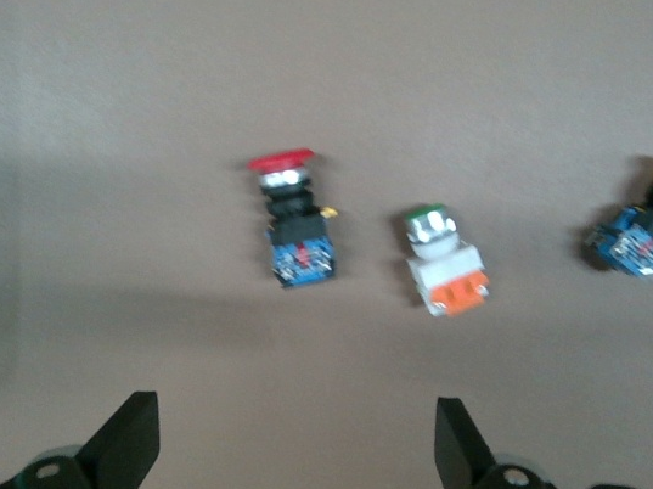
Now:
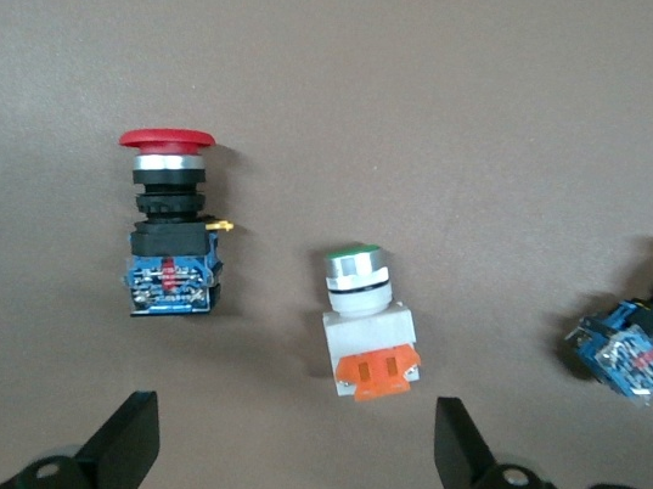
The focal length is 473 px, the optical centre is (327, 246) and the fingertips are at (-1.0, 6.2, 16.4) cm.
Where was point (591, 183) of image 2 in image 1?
[589, 124]
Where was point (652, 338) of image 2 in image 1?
[649, 231]
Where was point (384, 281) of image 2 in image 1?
[453, 230]
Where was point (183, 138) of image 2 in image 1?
[291, 156]
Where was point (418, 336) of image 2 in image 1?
[483, 263]
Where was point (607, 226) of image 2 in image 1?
[606, 154]
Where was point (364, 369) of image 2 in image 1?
[449, 293]
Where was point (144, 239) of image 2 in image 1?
[280, 233]
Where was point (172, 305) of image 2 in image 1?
[308, 275]
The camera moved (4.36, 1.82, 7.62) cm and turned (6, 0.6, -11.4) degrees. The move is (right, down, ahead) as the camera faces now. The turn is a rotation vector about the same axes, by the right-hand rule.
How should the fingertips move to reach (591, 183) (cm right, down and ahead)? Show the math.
In image 1: (589, 124)
Lens distortion: small
Corrected for the turn = (589, 124) rotated by (-6, -0.6, 11.4) degrees = (592, 228)
Parallax in y = 228 - 183 = 45 px
Pixels from centre = 228 - 246 = -18 px
Depth = (focal length * move down - pixels from centre * move ahead) / parallax = (473 * 1.82 - (-18) * 7.62) / 45 = (860.86 - (-137.16)) / 45 = 998.02 / 45 = 22.2 cm
Right of the camera = (x - centre x) * depth / focal length = (591 - 327) * 22.2 / 473 = 12.4 cm
Down from the camera = (y - centre y) * depth / focal length = (183 - 246) * 22.2 / 473 = -3.0 cm
Offset = (right, down, depth) - fingertips = (12.4, -3.0, 22.2) - (-1.0, 6.2, 16.4) = (13.4, -9.2, 5.8) cm
Between the fingers? no
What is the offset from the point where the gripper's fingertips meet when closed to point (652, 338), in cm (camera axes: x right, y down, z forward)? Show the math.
In image 1: (649, 231)
Lens distortion: small, but the shift is too small to rely on once the turn is undone
Depth by eye ≈ 20.2 cm
Right of the camera ≈ 14.1 cm
Down from the camera ≈ 4.0 cm
Offset = (right, down, depth) - fingertips = (14.1, 4.0, 20.2) - (-1.0, 6.2, 16.4) = (15.1, -2.2, 3.8) cm
Between the fingers? no
